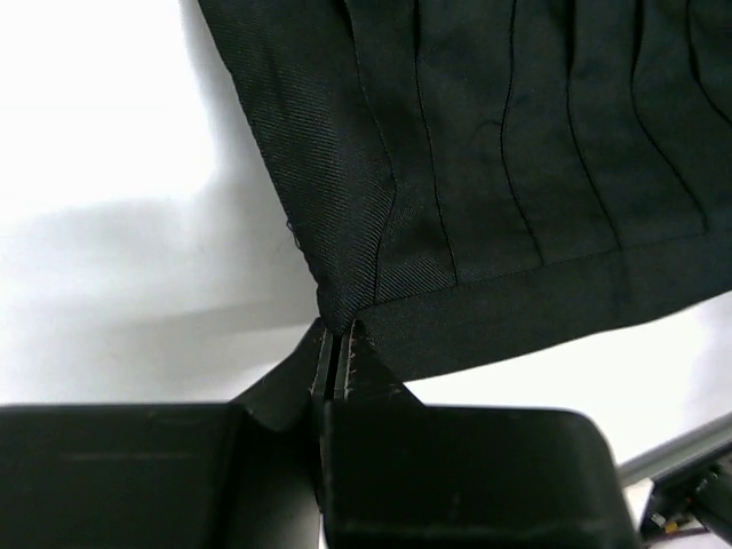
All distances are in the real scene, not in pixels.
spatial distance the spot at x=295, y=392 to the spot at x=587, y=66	219 mm
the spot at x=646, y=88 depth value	233 mm
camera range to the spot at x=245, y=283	198 mm
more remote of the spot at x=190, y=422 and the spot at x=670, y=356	the spot at x=670, y=356
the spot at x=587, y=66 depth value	216 mm
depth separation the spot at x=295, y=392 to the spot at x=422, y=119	98 mm
